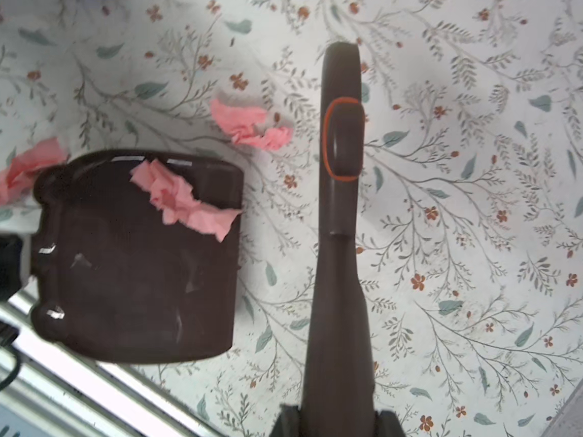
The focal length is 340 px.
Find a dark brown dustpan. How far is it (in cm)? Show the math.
Pixel: (137, 280)
Edges: (128, 362), (140, 150)
Span in pixels = sqrt((140 - 128)^2 + (362 - 150)^2) = 212 px
Physical span ≈ 16.1 cm
Depth = focal length * physical span / span in pixels = 340 * 16.1 / 212 = 25.8 cm
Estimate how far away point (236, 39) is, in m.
0.34
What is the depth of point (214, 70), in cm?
33.7
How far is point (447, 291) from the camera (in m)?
0.40
